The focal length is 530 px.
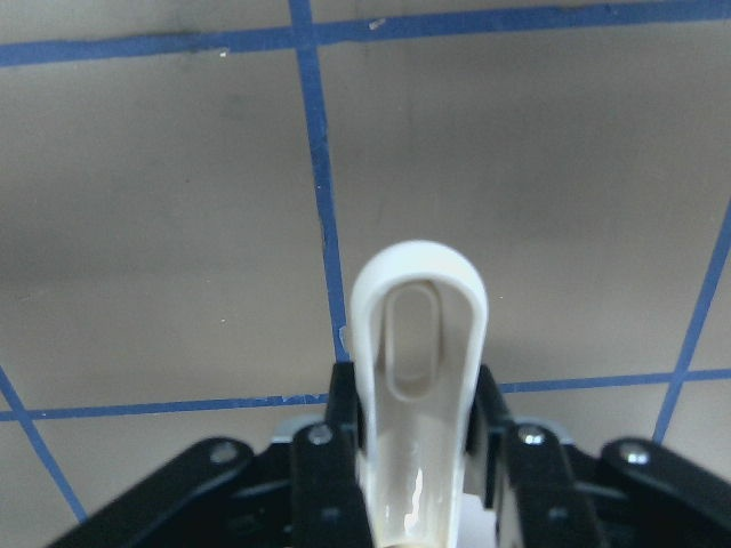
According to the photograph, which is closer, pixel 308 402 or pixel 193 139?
pixel 193 139

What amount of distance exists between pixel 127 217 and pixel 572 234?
0.827 ft

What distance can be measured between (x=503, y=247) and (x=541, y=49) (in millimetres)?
107

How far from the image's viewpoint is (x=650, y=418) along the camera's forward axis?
0.381 meters

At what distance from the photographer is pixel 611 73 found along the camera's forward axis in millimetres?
260

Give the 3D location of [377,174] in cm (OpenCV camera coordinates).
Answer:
(0.4, -5.3, 28.3)

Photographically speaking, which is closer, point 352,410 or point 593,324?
point 352,410

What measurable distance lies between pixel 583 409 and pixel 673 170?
176 millimetres

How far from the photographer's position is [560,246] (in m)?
0.308

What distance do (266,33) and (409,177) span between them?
10.0 centimetres

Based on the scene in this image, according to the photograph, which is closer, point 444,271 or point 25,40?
point 444,271

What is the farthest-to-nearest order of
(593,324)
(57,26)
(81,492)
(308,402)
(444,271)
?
(81,492) → (308,402) → (593,324) → (57,26) → (444,271)

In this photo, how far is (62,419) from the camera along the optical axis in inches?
14.59

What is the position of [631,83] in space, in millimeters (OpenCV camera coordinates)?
(130, -94, 263)

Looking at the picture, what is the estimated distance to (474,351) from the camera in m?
0.127

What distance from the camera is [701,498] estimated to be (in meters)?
0.091

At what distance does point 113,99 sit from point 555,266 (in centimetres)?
25.7

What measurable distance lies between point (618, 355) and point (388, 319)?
0.887 ft

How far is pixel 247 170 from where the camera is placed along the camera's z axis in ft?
0.921

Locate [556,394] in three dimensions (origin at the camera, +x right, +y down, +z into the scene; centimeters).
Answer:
(12.9, 8.5, 36.6)

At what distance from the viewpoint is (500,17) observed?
246 mm

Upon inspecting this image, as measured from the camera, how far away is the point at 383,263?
121mm

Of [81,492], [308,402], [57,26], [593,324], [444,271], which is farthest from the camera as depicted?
[81,492]
